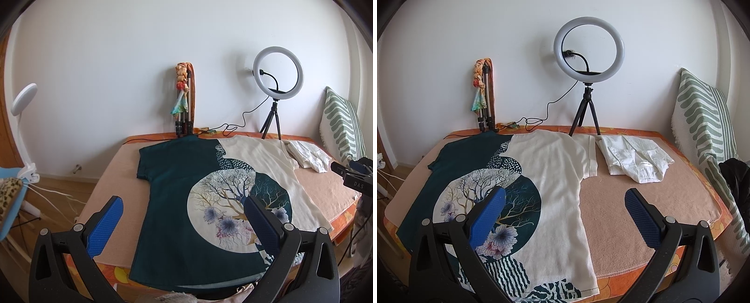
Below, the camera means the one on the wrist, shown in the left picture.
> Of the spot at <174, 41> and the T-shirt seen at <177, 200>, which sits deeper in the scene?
The spot at <174, 41>
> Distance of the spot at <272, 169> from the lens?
About 419 mm
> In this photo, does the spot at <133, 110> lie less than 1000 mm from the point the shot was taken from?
Yes
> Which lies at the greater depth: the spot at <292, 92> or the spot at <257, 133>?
The spot at <257, 133>
